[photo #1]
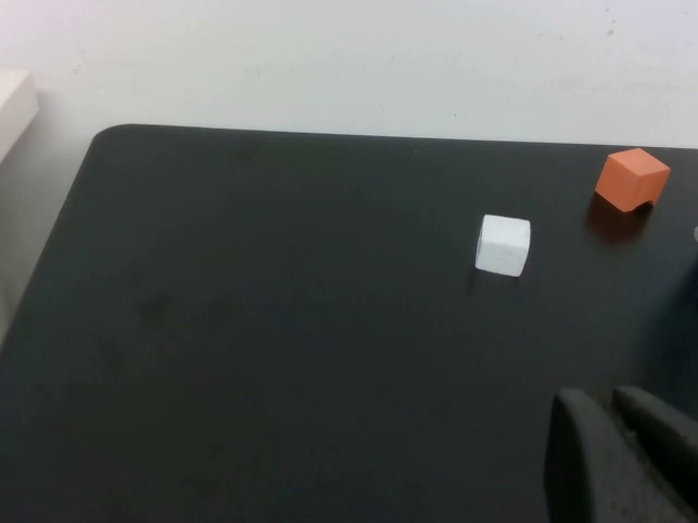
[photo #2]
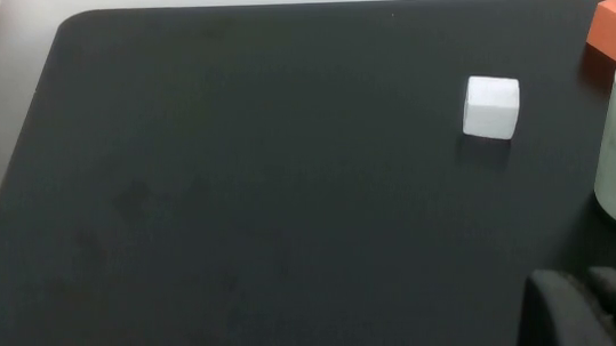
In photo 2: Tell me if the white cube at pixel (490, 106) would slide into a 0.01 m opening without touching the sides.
no
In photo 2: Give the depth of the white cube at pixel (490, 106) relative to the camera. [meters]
0.460 m
